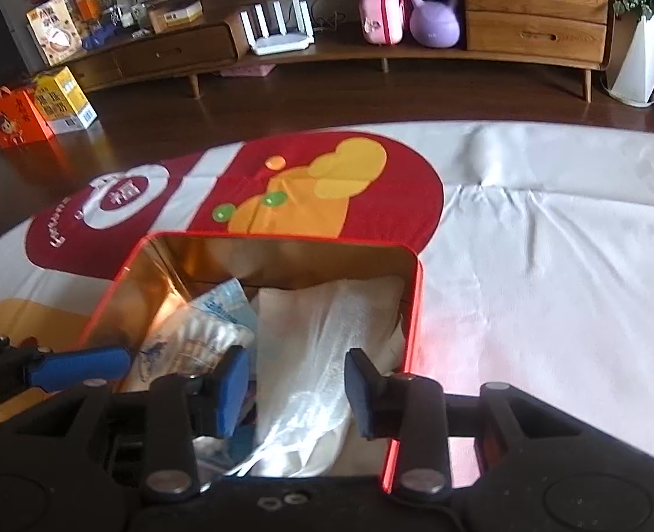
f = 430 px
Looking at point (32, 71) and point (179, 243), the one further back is point (32, 71).
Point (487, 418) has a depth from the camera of 82 mm.
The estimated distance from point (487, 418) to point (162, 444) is 64 mm.
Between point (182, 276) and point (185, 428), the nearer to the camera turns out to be point (185, 428).
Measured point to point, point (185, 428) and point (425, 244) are 262 mm apart.
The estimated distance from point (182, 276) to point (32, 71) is 2151 mm.
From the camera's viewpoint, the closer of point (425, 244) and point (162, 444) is point (162, 444).
